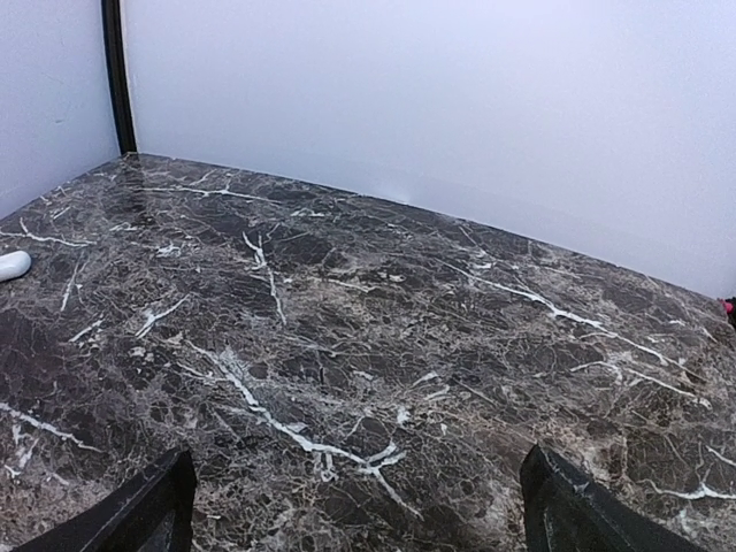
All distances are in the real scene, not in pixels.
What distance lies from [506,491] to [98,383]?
0.315 meters

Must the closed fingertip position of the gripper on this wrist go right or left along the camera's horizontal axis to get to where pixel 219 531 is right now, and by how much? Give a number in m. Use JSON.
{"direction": "left", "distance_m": 0.081}

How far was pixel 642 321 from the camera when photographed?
0.358 metres

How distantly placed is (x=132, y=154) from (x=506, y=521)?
0.857 m

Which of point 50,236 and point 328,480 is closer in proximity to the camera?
point 328,480

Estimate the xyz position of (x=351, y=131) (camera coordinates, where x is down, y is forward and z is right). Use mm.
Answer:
(-212, 548, -8)

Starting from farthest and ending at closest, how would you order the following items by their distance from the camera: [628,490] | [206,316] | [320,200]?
1. [320,200]
2. [206,316]
3. [628,490]

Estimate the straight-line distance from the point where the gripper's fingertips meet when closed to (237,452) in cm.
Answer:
17.5

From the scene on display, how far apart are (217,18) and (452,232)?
508 mm

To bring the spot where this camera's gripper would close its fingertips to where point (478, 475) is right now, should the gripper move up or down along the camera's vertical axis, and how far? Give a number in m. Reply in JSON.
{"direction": "down", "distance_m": 0.079}

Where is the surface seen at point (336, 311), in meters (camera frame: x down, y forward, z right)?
(0.031, 0.355, -0.019)

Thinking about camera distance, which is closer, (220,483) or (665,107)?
(220,483)

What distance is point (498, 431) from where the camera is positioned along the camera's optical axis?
10.12 inches

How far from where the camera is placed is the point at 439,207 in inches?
21.76

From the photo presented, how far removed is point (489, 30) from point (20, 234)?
0.713m

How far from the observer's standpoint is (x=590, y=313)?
1.206 feet

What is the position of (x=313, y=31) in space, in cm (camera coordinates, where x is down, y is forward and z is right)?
(-34.9, 48.4, -6.2)

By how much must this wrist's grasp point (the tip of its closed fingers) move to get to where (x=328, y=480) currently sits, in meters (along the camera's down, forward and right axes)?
(0.076, 0.132, -0.018)

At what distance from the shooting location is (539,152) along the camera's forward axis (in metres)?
0.453

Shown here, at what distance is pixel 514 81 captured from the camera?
42.0 cm

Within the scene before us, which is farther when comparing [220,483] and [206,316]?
[206,316]

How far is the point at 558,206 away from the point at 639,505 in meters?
0.387

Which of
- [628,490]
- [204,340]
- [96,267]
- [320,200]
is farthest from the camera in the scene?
[320,200]

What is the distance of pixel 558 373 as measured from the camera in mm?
301

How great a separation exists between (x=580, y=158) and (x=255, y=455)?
48.4cm

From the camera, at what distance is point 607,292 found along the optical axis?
39.9 cm

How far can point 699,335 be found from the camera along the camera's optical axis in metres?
0.340
